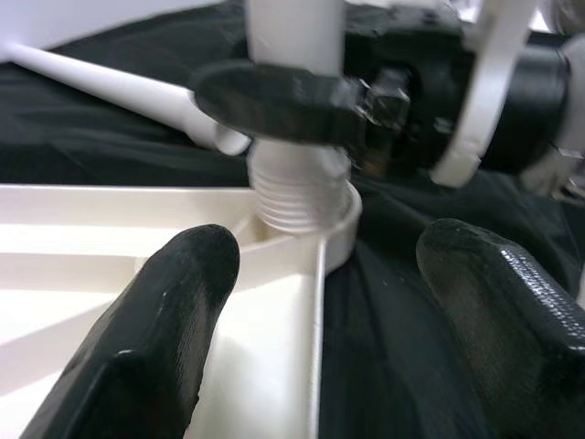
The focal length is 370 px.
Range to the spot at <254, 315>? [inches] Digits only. 6.7
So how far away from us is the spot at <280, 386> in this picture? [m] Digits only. 0.146
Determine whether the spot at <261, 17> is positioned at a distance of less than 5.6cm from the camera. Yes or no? no
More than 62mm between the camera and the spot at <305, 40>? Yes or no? yes
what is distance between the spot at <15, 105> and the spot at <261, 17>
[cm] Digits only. 32.1
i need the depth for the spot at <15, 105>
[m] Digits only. 0.335
